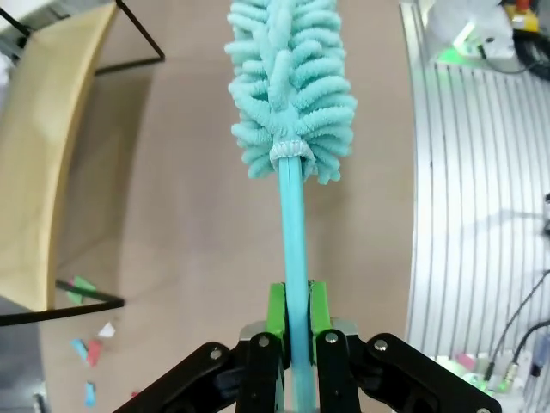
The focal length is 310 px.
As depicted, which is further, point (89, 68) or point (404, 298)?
point (404, 298)

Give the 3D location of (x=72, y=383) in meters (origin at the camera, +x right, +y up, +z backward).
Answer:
(-0.364, -0.302, -0.404)

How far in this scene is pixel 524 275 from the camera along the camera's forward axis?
466mm

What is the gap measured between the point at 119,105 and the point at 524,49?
90.1cm

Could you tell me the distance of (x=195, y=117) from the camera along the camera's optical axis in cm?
44.0

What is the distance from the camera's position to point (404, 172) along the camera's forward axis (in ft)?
1.27

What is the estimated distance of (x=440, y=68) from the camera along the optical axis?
1.801ft

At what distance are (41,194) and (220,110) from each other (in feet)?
0.89

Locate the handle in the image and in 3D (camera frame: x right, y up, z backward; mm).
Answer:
(293, 232), at (6, -8, -125)

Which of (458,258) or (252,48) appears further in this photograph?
(458,258)

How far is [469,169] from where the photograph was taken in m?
0.52

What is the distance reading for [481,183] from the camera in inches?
19.99

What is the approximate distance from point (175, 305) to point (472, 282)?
501mm

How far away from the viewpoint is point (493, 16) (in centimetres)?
43.4

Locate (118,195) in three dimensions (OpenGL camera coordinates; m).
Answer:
(-0.248, 0.025, -0.439)

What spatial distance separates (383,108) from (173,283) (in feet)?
1.25

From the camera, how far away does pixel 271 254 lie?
0.40m

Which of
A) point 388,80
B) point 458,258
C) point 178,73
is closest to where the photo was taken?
point 388,80
